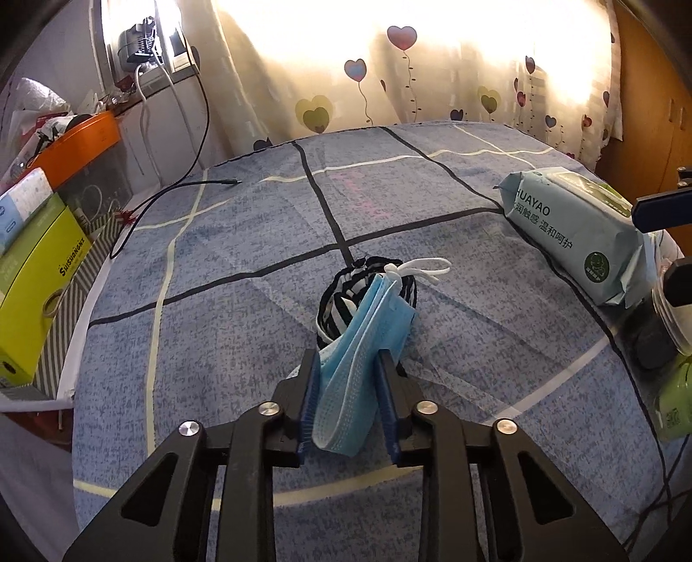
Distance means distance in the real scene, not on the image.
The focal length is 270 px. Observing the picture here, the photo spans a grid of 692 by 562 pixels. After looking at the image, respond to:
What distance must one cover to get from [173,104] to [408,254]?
1.821 feet

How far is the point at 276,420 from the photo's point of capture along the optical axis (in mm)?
72

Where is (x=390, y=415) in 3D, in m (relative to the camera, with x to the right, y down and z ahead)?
(0.014, 0.038, 0.075)

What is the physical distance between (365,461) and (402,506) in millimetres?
31

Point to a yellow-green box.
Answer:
(39, 285)

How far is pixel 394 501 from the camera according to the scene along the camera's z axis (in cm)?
9.4

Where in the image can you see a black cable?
(186, 183)

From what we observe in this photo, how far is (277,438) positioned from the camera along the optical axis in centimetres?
6.9

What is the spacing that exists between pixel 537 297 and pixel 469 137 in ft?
1.246

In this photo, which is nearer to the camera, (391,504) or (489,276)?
(391,504)

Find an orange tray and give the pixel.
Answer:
(78, 143)

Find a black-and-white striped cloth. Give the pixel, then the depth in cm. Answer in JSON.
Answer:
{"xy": [342, 303], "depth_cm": 14.8}

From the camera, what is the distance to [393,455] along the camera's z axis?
6.6 cm

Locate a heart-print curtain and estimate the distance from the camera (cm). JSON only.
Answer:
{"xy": [389, 69], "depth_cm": 42.9}

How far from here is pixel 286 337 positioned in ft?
0.526

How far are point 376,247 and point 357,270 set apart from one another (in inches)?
1.90

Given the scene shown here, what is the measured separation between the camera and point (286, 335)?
16.1 cm

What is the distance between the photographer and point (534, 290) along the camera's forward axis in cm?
16.3

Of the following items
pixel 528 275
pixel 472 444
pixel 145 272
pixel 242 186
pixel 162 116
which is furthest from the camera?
pixel 162 116

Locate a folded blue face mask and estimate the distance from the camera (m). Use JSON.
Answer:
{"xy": [359, 359], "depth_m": 0.108}

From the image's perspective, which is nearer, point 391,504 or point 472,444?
point 472,444

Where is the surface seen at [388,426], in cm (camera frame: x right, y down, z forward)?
(1.4, 4.3, 7.5)

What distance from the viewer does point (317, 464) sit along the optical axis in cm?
11.0
